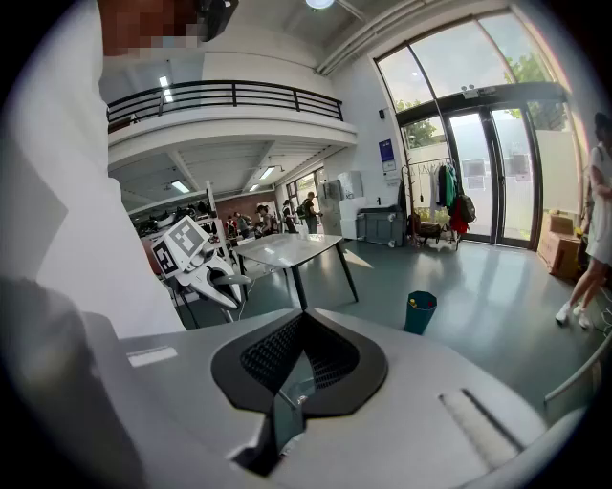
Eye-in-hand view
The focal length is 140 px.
In camera coordinates, pixel x=336, y=170 has a depth of 382 centimeters.
For pixel x=434, y=190 versus pixel x=344, y=138, the deeper object is pixel x=344, y=138.
Looking through the camera, pixel x=410, y=253 is about 209 centimeters away.
